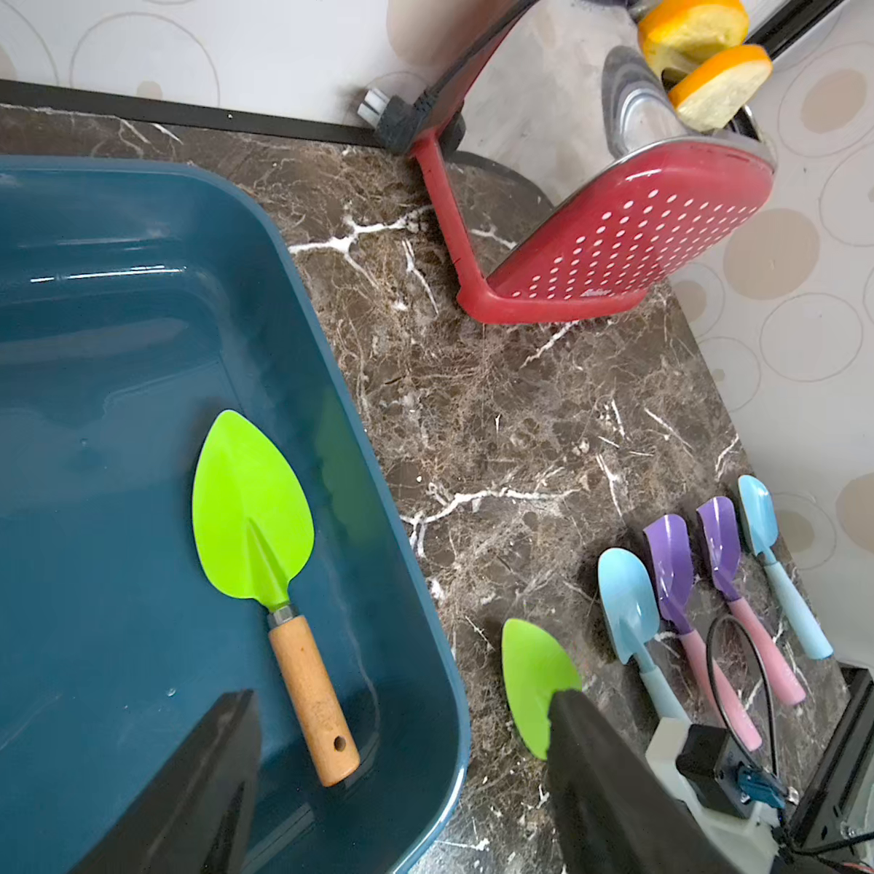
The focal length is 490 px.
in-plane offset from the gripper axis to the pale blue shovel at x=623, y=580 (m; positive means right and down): 0.198, 0.216
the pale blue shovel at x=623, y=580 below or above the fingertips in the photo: above
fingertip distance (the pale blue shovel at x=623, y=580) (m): 0.400
